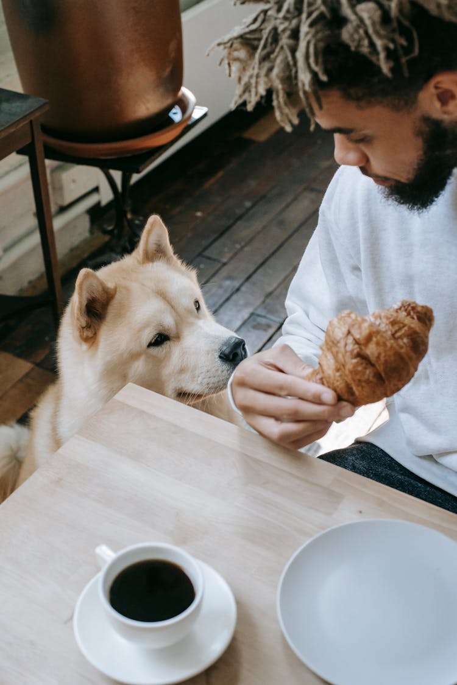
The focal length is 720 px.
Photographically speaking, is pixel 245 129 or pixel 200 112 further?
pixel 245 129

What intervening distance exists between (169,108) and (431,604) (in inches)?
68.8

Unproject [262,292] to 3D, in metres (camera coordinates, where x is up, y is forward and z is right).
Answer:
(0.18, 2.55, 0.12)

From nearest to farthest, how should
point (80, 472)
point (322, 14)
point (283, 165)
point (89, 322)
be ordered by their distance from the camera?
point (322, 14)
point (80, 472)
point (89, 322)
point (283, 165)

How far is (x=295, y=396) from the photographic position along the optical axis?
0.92 meters

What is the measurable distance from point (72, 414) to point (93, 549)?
0.73m

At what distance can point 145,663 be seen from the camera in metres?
0.69

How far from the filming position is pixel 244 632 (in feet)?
2.43

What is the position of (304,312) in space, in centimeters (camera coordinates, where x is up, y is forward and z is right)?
(5, 127, 13)

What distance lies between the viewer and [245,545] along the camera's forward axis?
2.70 feet

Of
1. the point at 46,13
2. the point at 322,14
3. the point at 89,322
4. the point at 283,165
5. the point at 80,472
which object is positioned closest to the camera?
the point at 322,14

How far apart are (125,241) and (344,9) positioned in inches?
75.5

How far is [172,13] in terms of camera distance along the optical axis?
1969mm

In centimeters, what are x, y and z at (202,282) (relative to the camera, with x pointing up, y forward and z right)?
(21, 257, -9)

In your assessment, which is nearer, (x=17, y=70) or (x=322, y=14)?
(x=322, y=14)

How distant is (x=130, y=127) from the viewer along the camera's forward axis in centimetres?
206

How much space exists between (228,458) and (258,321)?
4.97ft

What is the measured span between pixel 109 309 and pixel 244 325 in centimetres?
101

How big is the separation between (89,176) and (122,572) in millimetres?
2199

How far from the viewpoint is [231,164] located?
3.24 metres

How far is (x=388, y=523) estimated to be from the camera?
0.81 m

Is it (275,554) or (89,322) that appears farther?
(89,322)

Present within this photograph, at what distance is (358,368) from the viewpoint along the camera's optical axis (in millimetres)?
861
